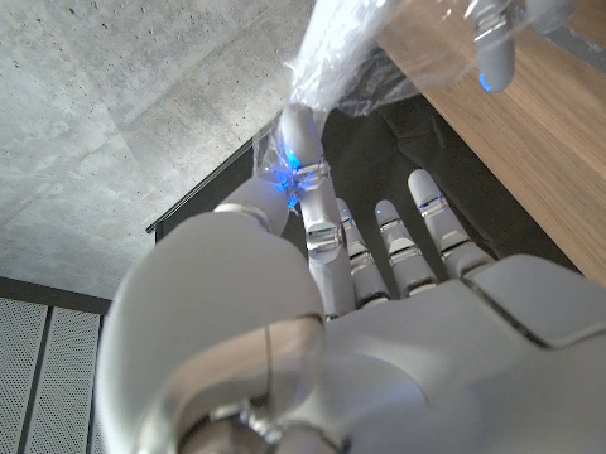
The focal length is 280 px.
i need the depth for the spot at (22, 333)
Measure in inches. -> 45.0 inches.
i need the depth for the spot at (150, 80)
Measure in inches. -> 33.0 inches.
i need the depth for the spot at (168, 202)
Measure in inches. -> 45.4 inches.
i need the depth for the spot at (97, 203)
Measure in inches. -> 42.4 inches.
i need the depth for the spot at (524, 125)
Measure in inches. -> 12.8 inches.
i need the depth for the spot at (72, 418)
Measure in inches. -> 43.7 inches.
